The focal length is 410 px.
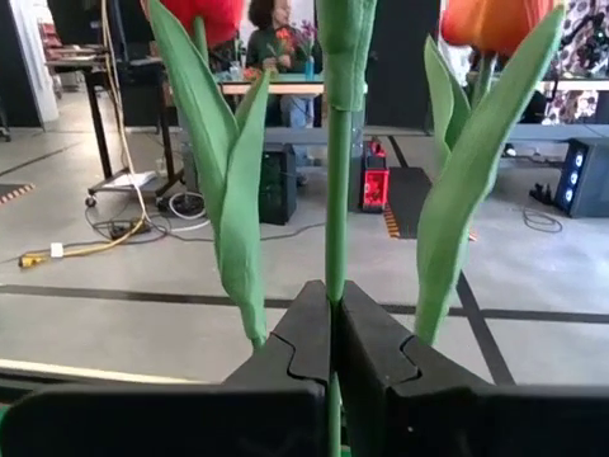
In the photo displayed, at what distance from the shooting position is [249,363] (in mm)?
63

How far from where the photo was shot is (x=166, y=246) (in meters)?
2.499

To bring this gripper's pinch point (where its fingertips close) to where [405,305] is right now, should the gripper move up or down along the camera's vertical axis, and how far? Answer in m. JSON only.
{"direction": "down", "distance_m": 0.330}

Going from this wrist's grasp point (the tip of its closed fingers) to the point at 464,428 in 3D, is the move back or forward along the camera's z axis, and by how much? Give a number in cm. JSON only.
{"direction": "back", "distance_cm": 7.0}

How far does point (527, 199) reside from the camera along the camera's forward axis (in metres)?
3.095

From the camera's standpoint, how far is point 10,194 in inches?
131.69

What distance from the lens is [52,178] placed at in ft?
12.317

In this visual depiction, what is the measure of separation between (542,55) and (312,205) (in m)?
3.009

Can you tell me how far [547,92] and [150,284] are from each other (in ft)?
8.958

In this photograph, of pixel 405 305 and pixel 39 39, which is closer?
pixel 405 305

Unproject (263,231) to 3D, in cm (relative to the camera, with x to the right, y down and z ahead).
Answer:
(-27.3, 2.2, 270.1)

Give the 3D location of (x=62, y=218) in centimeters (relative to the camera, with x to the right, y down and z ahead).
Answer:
(-175.4, -6.9, 290.9)

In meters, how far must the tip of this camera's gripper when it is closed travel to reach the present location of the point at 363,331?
0.034

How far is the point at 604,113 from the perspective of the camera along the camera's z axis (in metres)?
2.920

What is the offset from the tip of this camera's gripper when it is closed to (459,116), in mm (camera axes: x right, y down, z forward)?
(45, -57, 30)

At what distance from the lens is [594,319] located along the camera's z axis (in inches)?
70.47

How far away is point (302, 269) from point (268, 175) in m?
0.785

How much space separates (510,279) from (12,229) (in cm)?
314.2

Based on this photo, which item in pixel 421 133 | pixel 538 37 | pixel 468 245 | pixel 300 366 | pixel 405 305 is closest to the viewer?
pixel 300 366

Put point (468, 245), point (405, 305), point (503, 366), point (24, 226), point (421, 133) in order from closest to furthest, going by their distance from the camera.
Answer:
1. point (503, 366)
2. point (405, 305)
3. point (468, 245)
4. point (24, 226)
5. point (421, 133)

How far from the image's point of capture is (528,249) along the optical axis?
238.5 centimetres

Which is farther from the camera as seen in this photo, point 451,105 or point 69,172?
point 69,172

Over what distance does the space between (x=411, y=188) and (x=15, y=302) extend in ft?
9.015

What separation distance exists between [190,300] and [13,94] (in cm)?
516.9

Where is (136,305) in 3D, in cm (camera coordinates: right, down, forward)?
(-81.2, 37.1, 195.1)

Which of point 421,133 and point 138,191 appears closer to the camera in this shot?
point 138,191

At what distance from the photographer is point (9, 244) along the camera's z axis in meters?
2.541
